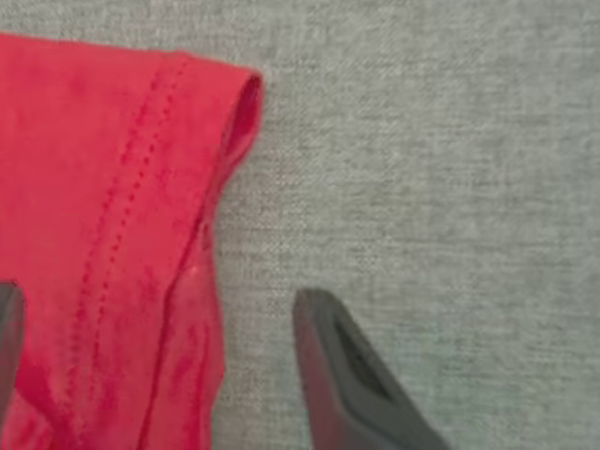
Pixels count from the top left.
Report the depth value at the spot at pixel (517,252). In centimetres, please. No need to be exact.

14

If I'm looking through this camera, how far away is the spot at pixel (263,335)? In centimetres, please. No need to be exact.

14

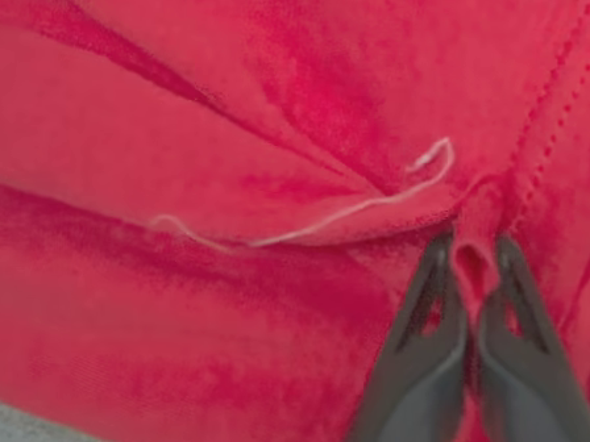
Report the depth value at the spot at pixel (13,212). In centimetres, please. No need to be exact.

16

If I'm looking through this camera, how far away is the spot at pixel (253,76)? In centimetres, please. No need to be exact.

13

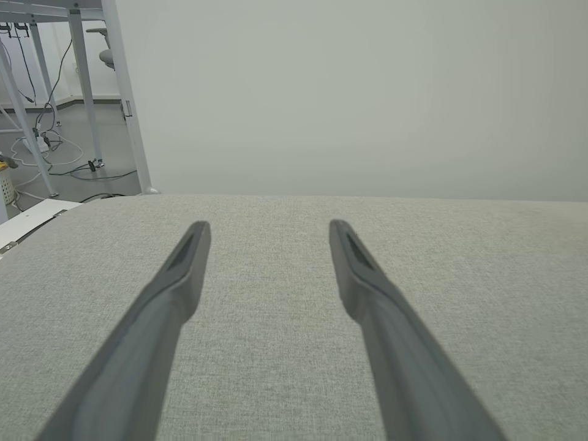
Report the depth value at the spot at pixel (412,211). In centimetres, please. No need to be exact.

44

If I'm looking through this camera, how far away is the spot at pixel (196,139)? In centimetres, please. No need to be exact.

66

